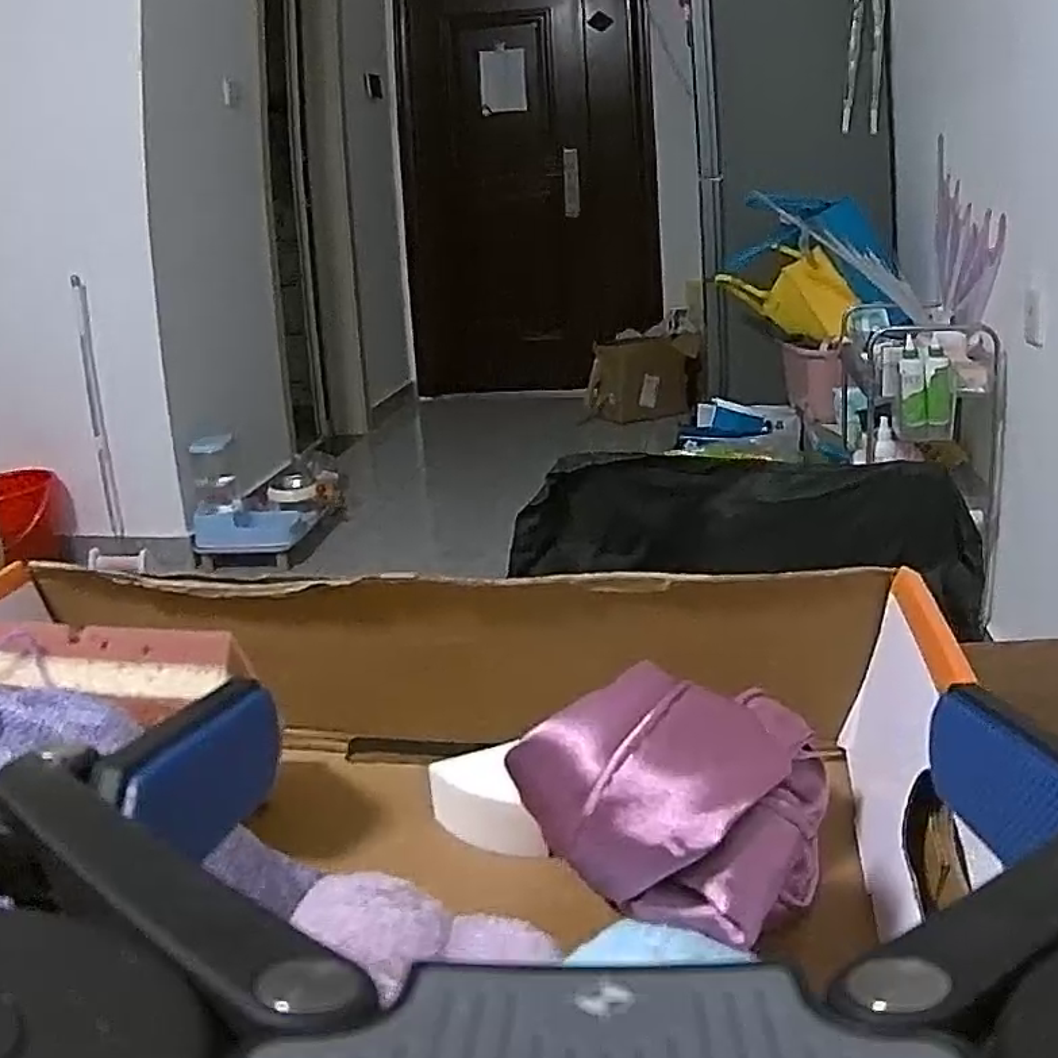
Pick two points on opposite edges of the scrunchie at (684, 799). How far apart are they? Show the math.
True size ≈ 6.9 cm
Edge pixels: (507, 758), (816, 836)
Apparent size = √((816 - 507)² + (836 - 758)²) = 319 px
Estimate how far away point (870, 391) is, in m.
1.851
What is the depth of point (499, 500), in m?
3.202
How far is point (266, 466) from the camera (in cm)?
323.9
